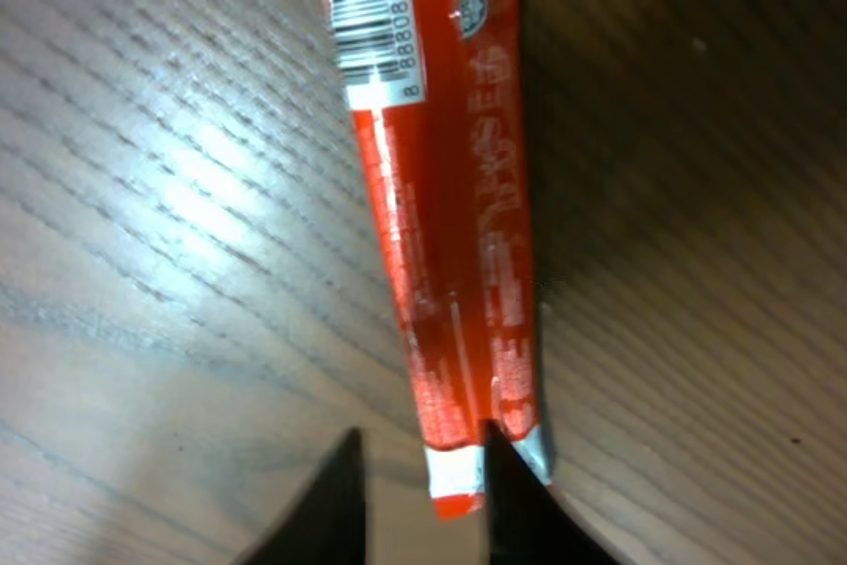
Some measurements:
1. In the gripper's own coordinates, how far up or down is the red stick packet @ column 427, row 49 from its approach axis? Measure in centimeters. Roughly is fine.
up 7 cm
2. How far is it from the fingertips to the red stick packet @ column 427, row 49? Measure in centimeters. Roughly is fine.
7 cm
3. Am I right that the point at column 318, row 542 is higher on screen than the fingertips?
no
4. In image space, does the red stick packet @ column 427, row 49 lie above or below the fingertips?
above
